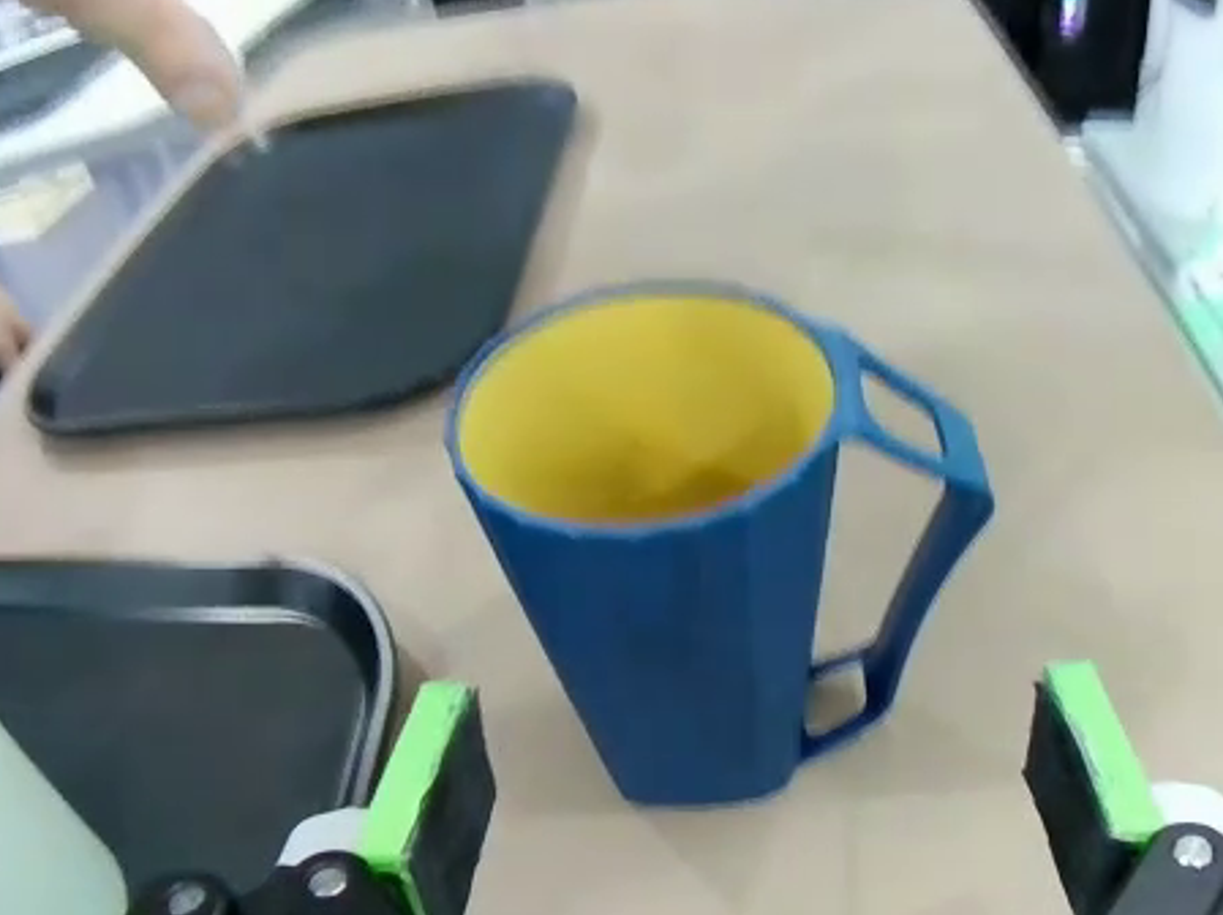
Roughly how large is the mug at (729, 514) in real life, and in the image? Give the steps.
True span ≈ 9.8 cm
Edges: (530, 617), (949, 403)
Span in pixels = sqrt((949 - 530)^2 + (617 - 403)^2) = 470 px
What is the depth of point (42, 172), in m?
0.81
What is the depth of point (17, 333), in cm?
50.1
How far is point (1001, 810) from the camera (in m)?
0.24
